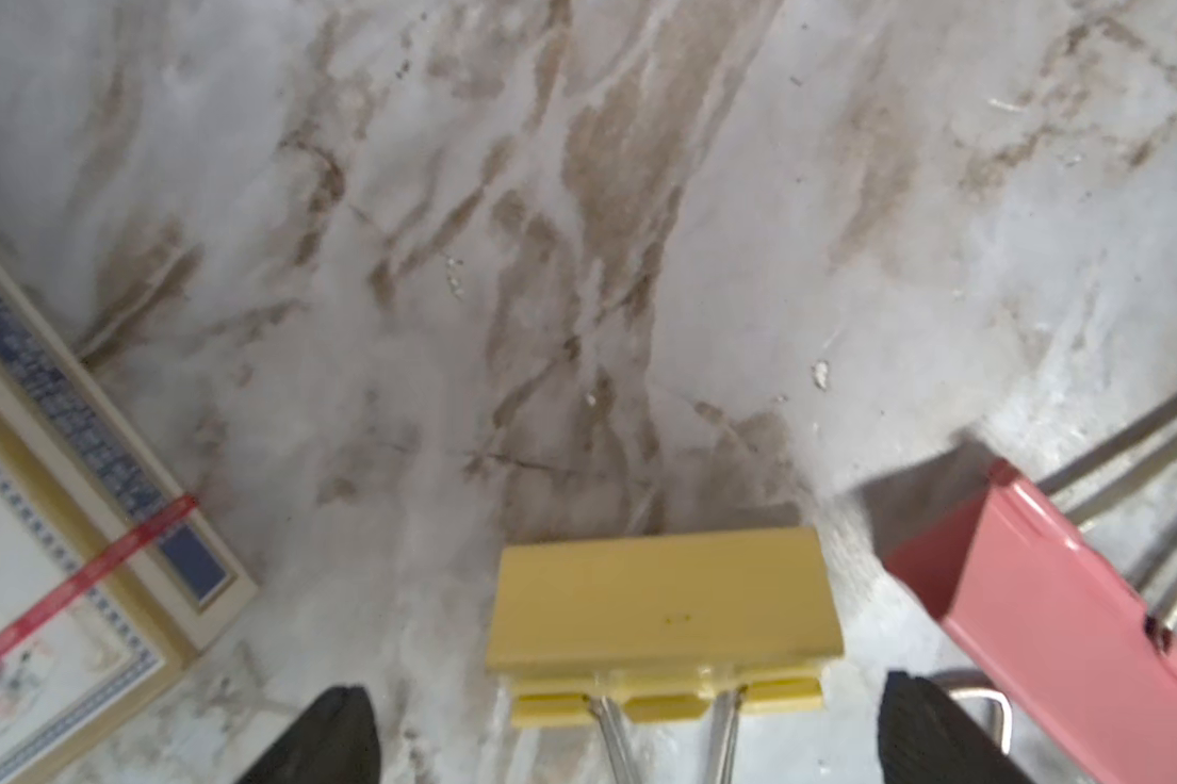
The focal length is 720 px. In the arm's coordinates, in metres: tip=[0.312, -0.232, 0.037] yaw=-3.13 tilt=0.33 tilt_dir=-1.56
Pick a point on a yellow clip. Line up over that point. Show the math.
Yellow clip: pixel (660, 604)
Where the gripper would land: (630, 685)
Gap right in the picture ≈ 0.005 m
Gap up in the picture ≈ 0.010 m
Picture right, in the arm's axes = (cos(yaw), sin(yaw)) = (cos(-3.13), sin(-3.13)) = (-1.000, -0.012)
Picture up, in the arm's axes = (-sin(yaw), cos(yaw)) = (0.012, -1.000)
Move = gap right * picture right + gap up * picture up = 0.005 * (-1.000, -0.012) + 0.010 * (0.012, -1.000) = (-0.005, -0.010) m
Goal = tip + move = (0.312, -0.232) + (-0.005, -0.010) = (0.307, -0.242) m
Distance to move = sqrt((-0.005)^2 + (-0.010)^2) = 0.011 m
Lined up before moving (within 0.02 m)? 0.011 < 0.02, so yes
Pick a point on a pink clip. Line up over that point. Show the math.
Pink clip: pixel (1058, 609)
Where the gripper would land: (630, 685)
Gap right in the picture ≈ 0.063 m
Gap up in the picture ≈ 0.008 m
Picture right, in the arm's axes = (cos(yaw), sin(yaw)) = (cos(-3.13), sin(-3.13)) = (-1.000, -0.012)
Picture up, in the arm's axes = (-sin(yaw), cos(yaw)) = (0.012, -1.000)
Move = gap right * picture right + gap up * picture up = 0.063 * (-1.000, -0.012) + 0.008 * (0.012, -1.000) = (-0.063, -0.009) m
Goal = tip + move = (0.312, -0.232) + (-0.063, -0.009) = (0.249, -0.241) m
Distance to move = sqrt((-0.063)^2 + (-0.009)^2) = 0.064 m
Lined up before moving (within 0.02 m)? 0.064 >= 0.02, so no
